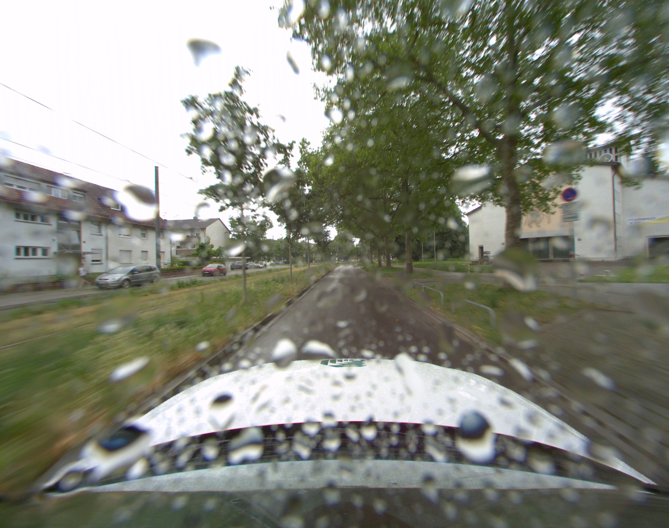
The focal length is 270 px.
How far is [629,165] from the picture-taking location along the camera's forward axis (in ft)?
28.8

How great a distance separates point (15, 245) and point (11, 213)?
236 cm

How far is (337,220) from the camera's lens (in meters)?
37.7

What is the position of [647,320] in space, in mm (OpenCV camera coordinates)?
(6795, 1206, 5839)

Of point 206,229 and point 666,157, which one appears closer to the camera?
point 666,157

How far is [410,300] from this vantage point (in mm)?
9703

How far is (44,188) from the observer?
23.6 metres

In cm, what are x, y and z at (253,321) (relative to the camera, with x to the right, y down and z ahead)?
(-185, 128, 633)

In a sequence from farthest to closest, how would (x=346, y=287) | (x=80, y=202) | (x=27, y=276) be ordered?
(x=80, y=202)
(x=27, y=276)
(x=346, y=287)

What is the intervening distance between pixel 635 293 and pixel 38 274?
119 feet

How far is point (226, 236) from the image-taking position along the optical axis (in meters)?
68.3

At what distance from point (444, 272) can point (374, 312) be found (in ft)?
59.4

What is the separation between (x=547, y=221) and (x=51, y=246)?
5643cm

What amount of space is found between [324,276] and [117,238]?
23.6 meters

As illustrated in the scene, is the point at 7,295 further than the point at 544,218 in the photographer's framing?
No

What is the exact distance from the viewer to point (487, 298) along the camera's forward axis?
7.40 metres

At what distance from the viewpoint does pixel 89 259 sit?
87.3 feet

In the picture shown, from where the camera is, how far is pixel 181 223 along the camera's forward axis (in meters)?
62.0

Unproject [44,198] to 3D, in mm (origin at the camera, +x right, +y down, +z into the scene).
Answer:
(-24446, -5458, 23325)

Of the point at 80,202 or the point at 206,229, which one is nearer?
the point at 80,202

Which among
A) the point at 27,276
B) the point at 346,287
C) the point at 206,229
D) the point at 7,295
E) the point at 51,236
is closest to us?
the point at 346,287

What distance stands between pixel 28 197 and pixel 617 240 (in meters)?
60.7

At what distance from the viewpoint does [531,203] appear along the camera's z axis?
15.2 m
